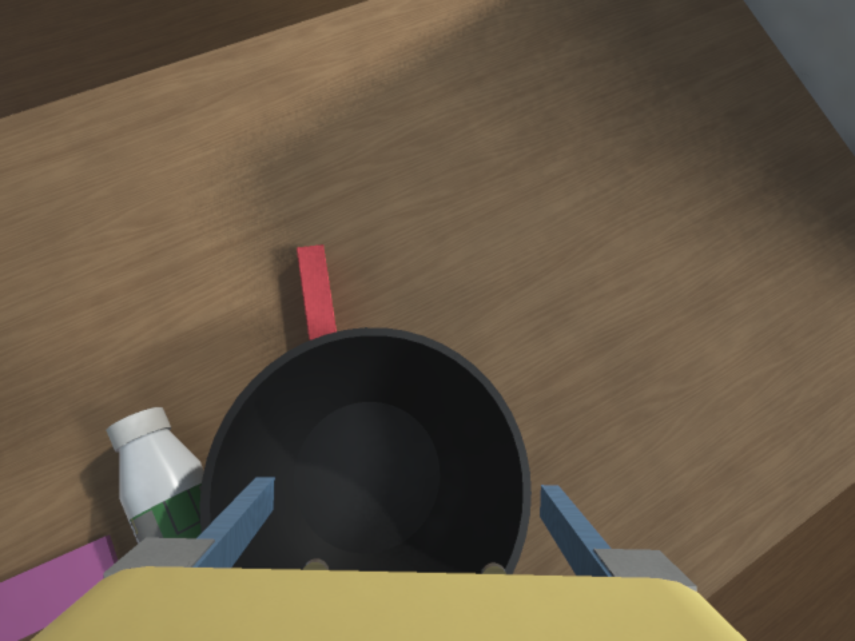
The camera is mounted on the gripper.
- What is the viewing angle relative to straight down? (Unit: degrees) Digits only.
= 16
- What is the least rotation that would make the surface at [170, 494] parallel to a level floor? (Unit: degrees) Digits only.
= 21
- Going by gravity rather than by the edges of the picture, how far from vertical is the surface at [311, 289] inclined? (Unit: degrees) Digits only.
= 90
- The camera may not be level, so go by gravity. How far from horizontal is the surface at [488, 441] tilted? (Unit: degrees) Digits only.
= 74
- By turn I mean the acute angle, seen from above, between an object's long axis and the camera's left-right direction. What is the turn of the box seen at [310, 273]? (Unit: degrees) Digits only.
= 79
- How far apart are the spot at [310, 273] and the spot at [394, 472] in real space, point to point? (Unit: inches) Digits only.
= 6
